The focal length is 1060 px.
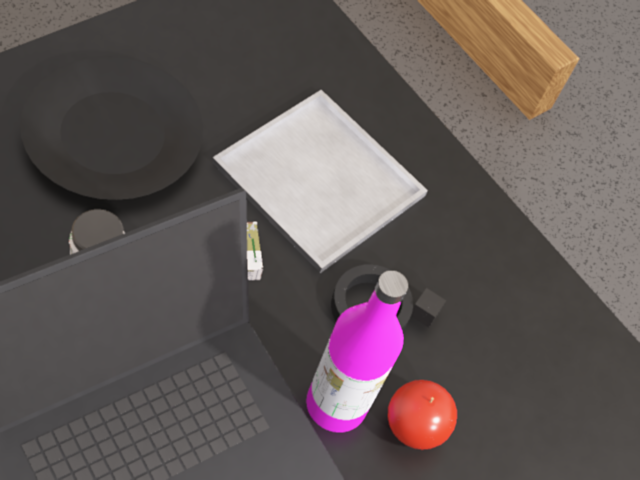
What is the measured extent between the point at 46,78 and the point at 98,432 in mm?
524

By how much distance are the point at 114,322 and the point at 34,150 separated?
1.093 ft

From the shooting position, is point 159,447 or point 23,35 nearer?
point 159,447

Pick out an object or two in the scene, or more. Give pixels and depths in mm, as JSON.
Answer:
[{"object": "cube", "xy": [427, 307], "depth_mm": 1376}, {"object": "laptop", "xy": [148, 363], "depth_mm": 1281}]

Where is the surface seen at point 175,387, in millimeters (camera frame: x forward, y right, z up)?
(1275, -173, -177)

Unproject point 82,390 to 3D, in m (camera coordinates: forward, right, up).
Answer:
(1.243, -0.277, -0.176)

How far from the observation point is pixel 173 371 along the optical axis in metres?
1.287

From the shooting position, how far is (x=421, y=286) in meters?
1.427

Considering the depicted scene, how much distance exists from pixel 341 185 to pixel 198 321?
1.056 ft

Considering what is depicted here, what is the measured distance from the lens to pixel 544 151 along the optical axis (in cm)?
269.4

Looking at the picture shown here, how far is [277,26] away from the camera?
163.0cm

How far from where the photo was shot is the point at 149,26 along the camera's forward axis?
158.5cm

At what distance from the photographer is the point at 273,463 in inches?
49.12

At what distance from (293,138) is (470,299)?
1.116ft

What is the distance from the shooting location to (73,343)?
118.5 centimetres

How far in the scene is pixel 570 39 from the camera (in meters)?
2.924

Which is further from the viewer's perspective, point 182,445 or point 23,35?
point 23,35
